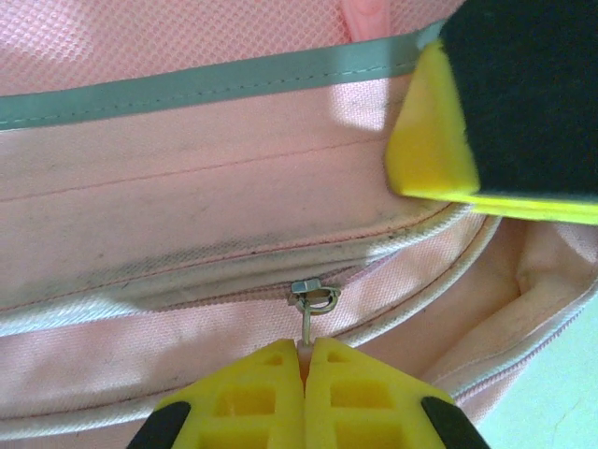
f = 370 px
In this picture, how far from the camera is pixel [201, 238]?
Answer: Approx. 10 centimeters.
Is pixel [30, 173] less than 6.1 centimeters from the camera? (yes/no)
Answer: No.
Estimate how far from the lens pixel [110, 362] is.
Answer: Approx. 11 centimeters.
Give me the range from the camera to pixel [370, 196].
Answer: Approx. 10 centimeters.
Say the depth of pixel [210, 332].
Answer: Approx. 11 centimeters.
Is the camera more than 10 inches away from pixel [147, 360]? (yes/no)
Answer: No.
